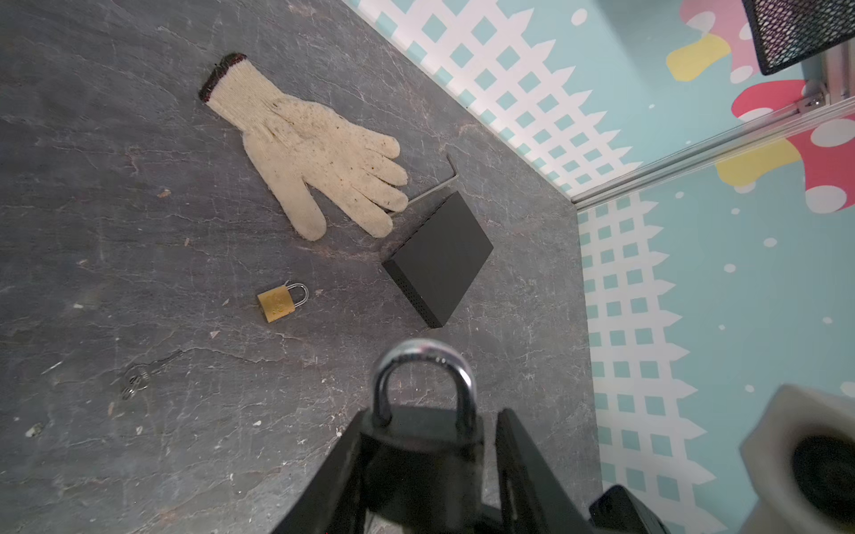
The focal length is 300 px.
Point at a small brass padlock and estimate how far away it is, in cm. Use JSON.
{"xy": [277, 303], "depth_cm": 26.2}
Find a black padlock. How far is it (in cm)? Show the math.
Pixel: (423, 446)
Endpoints: (362, 438), (483, 433)
Size in pixels = √((483 - 362)² + (438 - 433)²) = 121 px
Real size ≈ 3.1 cm
Distance from the camera = focal length × real size / size in pixels = 300 × 3.1 / 121 = 7.7 cm
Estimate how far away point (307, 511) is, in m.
0.06
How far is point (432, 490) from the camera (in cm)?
7.3
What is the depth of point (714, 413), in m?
0.49
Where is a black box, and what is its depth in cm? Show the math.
Pixel: (434, 265)
Endpoints: (415, 231), (470, 285)
Size in pixels = √((470 - 415)² + (285 - 231)²) = 77 px
Real size ≈ 10.0 cm
Distance from the camera = focal length × real size / size in pixels = 300 × 10.0 / 77 = 39.0 cm
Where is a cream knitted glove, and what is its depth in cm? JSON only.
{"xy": [304, 147], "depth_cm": 31.3}
